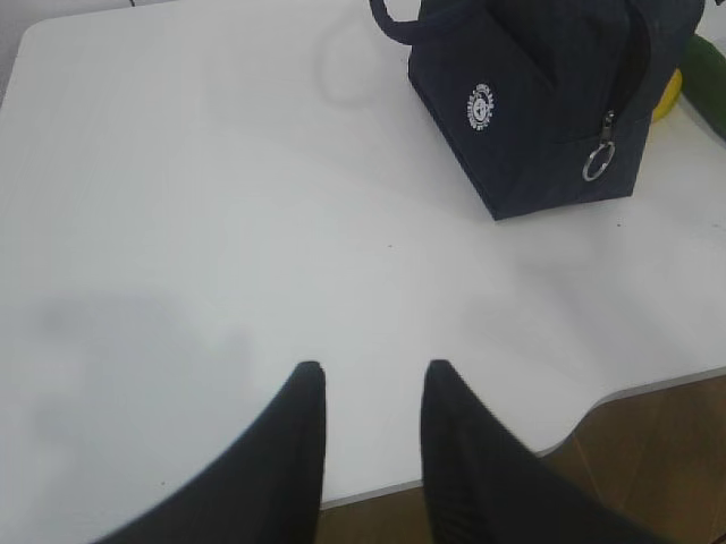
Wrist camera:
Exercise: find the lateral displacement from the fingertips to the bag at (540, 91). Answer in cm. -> Right: 11.7 cm
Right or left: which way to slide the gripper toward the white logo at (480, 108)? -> Right
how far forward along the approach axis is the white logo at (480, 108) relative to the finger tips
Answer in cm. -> 36.7 cm
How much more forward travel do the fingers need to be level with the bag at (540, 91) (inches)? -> 11.8 in
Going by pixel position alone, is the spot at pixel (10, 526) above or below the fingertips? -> Below
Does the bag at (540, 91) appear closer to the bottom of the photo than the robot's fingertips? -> No
